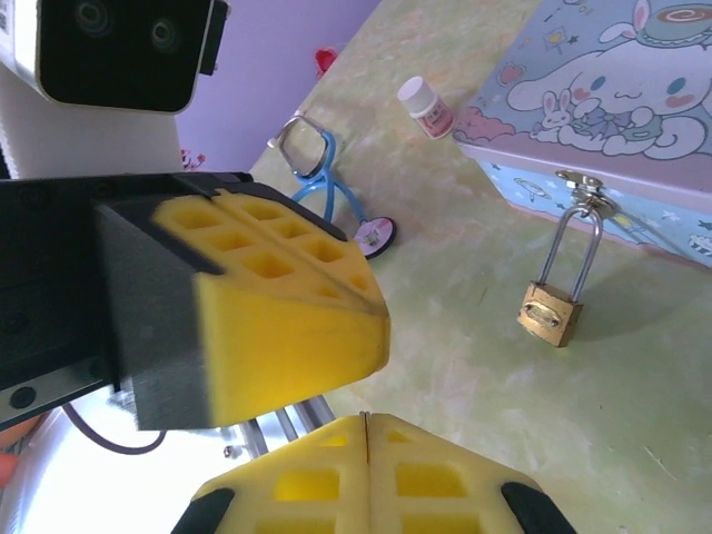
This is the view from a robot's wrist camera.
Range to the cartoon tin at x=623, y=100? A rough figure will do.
About 19 cm.
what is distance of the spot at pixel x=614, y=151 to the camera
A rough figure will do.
About 18 cm.
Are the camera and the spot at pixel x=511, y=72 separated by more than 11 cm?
Yes.
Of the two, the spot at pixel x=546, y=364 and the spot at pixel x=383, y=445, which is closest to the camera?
The spot at pixel x=383, y=445.
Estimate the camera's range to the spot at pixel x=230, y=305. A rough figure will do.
About 8 cm.
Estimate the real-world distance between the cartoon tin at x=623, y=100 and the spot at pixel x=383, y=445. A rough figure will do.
About 19 cm.
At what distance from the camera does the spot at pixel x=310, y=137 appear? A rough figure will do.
About 56 cm.
